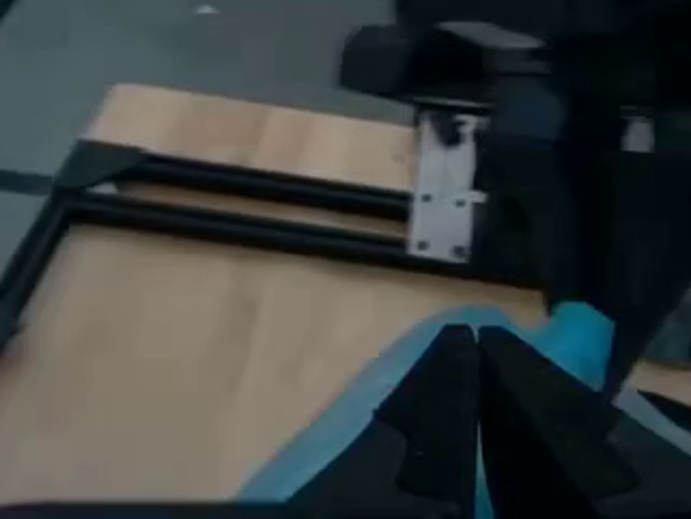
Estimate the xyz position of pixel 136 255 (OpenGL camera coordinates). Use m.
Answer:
(-0.165, 0.004, -0.576)

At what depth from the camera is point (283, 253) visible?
0.586 meters

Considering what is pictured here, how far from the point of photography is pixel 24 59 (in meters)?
2.049

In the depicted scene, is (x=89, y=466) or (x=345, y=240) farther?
(x=345, y=240)

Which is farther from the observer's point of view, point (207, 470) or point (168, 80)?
point (168, 80)

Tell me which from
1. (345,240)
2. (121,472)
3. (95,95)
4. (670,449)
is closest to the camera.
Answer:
(670,449)

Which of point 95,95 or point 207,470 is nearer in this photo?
point 207,470

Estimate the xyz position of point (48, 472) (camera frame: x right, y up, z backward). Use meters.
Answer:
(-0.186, -0.134, -0.465)

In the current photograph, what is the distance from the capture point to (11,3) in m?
2.215

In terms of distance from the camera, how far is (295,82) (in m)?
2.065

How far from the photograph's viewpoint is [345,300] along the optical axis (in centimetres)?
56.0

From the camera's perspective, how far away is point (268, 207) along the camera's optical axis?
0.612 m

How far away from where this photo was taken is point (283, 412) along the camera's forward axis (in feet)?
1.630

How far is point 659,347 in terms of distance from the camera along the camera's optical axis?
1.752 feet

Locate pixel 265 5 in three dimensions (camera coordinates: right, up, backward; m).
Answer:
(-0.258, 0.839, -2.303)

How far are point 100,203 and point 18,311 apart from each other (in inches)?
4.28

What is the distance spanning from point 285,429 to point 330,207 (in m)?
0.206

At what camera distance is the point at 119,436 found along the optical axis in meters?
0.482

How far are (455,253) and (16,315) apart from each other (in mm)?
332

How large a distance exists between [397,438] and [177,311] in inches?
19.46

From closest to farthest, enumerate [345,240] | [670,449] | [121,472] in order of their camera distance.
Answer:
[670,449] → [121,472] → [345,240]

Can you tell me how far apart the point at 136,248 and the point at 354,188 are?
0.614 ft

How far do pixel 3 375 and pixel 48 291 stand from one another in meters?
0.072
